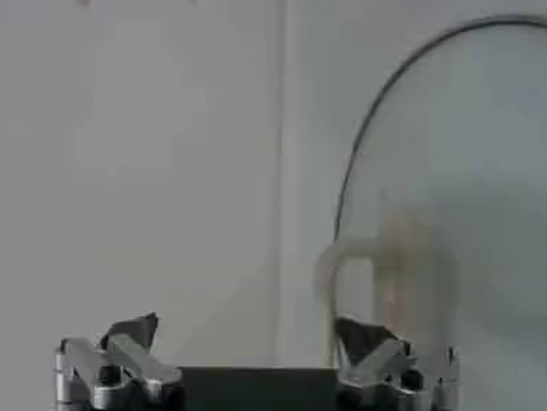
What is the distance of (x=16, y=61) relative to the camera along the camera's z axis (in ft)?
1.612

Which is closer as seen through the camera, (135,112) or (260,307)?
(135,112)

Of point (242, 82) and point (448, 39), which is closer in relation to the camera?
point (448, 39)

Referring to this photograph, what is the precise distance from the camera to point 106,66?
1.683 feet

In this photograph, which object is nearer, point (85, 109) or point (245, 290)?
point (85, 109)

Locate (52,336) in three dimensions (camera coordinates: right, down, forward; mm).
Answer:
(-274, 162, 542)

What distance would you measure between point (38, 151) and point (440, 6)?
0.446 m

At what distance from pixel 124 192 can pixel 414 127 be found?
14.55 inches

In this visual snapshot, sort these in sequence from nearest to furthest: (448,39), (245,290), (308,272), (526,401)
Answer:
(526,401)
(448,39)
(308,272)
(245,290)

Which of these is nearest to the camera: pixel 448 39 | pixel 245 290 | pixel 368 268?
pixel 448 39

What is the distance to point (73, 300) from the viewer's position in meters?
0.541

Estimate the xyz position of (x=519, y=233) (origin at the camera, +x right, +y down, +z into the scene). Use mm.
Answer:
(108, 12, 214)

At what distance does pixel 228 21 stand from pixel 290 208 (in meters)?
0.228

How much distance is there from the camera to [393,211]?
1.002ft

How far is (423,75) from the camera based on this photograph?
0.263 metres

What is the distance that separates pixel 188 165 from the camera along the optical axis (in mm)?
547

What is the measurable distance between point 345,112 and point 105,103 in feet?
0.970

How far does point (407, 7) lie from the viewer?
0.277 metres

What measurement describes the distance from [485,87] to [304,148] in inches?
10.27

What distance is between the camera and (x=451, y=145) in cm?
24.3

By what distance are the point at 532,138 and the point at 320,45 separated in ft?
0.849

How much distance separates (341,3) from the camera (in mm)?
372

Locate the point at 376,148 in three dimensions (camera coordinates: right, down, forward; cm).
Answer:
(6.8, -3.8, 31.9)
